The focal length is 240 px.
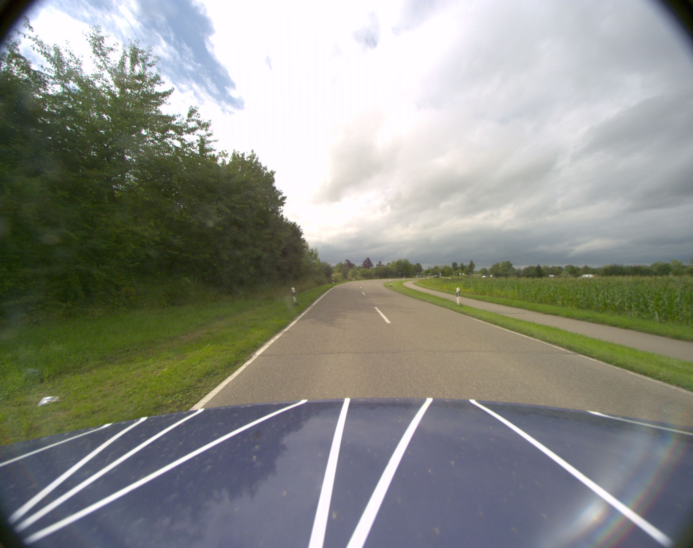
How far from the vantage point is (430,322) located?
8.76 m

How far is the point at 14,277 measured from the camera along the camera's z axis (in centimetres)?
736

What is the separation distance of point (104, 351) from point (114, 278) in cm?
639

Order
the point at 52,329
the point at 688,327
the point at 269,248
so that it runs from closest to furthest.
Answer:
the point at 52,329 < the point at 688,327 < the point at 269,248

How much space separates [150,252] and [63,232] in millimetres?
4859

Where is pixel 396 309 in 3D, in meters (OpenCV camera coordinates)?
(2.47, 1.65, 12.40)

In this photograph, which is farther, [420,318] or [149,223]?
[149,223]

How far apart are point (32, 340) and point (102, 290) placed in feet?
13.3

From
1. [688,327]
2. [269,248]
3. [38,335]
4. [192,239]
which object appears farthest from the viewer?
[269,248]

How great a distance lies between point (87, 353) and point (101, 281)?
19.6 ft

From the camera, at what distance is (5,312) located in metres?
7.07

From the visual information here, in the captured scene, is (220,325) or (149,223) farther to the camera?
(149,223)

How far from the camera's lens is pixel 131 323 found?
8075 millimetres

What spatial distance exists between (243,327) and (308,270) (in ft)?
82.5

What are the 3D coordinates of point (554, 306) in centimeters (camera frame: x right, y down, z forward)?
(1290, 185, 1522)

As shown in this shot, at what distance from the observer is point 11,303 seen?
740 centimetres

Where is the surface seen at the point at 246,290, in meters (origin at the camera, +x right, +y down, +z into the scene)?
(-6.78, 0.95, 16.20)

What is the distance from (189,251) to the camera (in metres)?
13.6

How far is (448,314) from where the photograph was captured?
10812mm

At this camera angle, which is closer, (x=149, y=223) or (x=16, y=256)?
(x=16, y=256)

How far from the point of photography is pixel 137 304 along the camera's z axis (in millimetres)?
10330

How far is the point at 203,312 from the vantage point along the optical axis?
10.5 meters

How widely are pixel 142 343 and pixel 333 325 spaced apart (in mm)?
4991
